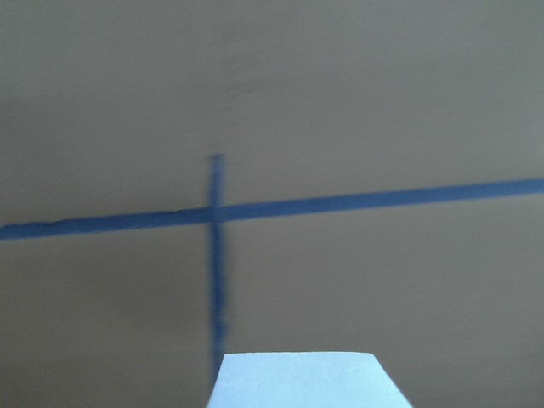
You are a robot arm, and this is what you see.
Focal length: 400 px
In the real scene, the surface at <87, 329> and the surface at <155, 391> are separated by 2.3 inches, point to point.
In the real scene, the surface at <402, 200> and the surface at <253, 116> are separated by 4.4 inches, point to point.
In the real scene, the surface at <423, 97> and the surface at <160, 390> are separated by 10.1 inches, point to point.
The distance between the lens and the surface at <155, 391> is 9.9 inches.
